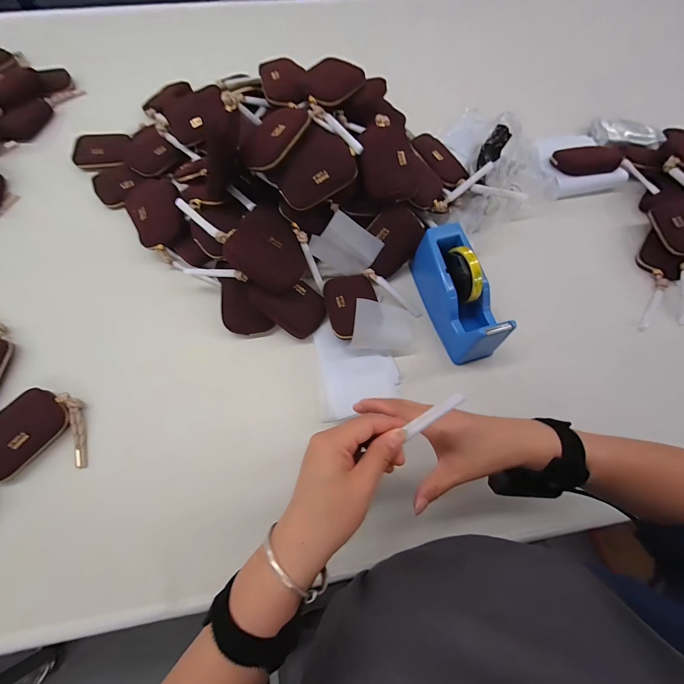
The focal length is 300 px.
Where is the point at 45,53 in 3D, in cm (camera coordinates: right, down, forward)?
(-78.9, -76.6, 80.3)

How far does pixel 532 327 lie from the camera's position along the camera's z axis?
2.627 ft

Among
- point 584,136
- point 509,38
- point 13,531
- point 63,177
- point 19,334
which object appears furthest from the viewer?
point 509,38

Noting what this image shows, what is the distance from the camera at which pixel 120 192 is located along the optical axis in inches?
23.08

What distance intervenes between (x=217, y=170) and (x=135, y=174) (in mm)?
208

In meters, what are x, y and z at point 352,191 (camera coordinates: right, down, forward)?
(0.017, -0.245, 0.494)

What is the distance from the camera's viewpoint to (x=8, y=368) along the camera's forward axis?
0.456 m

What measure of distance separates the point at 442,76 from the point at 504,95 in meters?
0.261

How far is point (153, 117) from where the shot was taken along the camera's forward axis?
0.673 m

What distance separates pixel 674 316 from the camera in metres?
0.517

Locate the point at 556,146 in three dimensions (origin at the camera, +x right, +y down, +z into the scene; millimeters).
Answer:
(522, -474, 736)

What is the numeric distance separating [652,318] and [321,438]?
0.643 m

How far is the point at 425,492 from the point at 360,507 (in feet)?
0.306

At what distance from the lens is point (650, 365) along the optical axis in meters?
0.612

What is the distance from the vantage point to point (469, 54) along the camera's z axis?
43.70 inches

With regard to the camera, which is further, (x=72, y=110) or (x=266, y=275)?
(x=72, y=110)

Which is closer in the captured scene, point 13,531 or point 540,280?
point 13,531

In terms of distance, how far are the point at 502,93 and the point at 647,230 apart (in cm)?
88.1

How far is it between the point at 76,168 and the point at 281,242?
515 mm

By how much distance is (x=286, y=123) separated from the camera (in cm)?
43.6

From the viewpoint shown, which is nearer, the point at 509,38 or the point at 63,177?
the point at 63,177

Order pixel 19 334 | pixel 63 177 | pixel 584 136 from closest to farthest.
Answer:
pixel 19 334, pixel 63 177, pixel 584 136

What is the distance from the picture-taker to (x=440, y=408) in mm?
245
